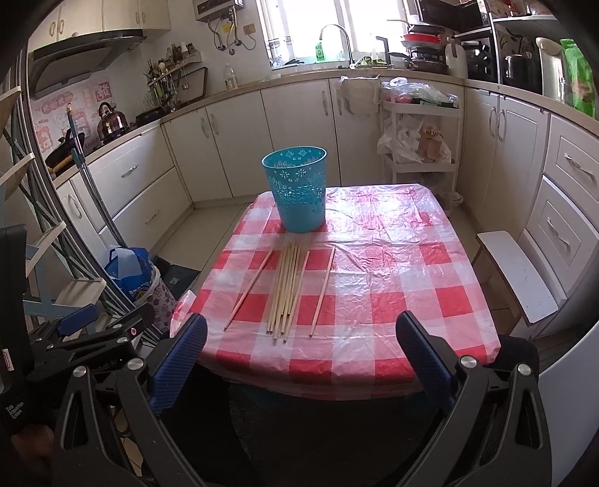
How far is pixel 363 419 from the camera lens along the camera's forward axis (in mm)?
525

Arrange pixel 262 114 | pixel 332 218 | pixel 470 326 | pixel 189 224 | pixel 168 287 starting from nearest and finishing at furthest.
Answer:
pixel 470 326 < pixel 332 218 < pixel 168 287 < pixel 262 114 < pixel 189 224

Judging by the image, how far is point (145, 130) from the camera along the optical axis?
41.56 inches

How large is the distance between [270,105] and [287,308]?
1.153 m

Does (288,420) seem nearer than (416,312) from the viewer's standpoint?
No

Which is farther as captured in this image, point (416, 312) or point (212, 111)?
point (212, 111)

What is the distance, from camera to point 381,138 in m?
0.929

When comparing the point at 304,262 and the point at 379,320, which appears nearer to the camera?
the point at 379,320

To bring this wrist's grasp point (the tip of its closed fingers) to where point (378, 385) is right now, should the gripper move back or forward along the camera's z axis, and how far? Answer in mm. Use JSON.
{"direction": "forward", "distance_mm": 124}

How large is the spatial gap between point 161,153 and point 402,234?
153.9cm

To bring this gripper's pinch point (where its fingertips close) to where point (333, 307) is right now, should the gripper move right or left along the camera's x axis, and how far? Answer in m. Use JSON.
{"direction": "right", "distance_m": 0.048}

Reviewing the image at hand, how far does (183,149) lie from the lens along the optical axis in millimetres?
1314

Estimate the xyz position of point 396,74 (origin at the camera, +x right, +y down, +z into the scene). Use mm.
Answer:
(468, -867, 816)

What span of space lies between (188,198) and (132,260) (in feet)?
3.348

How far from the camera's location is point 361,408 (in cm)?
55.5

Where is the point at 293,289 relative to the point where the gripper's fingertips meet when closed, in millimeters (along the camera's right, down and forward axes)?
(-14, 27, 254)

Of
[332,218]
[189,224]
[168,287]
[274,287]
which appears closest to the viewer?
[274,287]

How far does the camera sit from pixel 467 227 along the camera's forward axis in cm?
99.9

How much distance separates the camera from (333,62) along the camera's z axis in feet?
4.047

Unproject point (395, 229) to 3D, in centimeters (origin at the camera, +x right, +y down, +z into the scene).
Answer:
(20.0, -4.5, 46.2)

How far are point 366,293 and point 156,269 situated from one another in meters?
0.796

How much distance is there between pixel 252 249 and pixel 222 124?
109.1cm

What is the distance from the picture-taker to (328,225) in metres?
0.509

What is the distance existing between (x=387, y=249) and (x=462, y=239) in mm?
831

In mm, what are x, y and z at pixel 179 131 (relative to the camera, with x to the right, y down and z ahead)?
(-807, -789, 1224)

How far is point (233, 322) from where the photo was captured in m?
0.344

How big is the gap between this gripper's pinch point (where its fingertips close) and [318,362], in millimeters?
185
